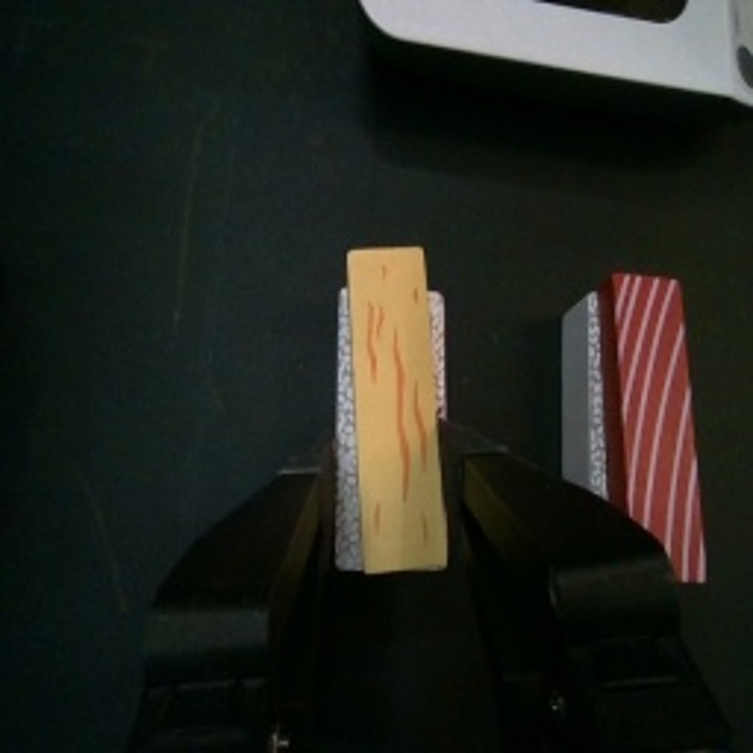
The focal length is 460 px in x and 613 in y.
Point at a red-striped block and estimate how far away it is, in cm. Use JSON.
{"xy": [648, 383], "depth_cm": 14.8}
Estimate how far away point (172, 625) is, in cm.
6.9
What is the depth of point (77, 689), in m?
0.150
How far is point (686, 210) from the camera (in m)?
0.189
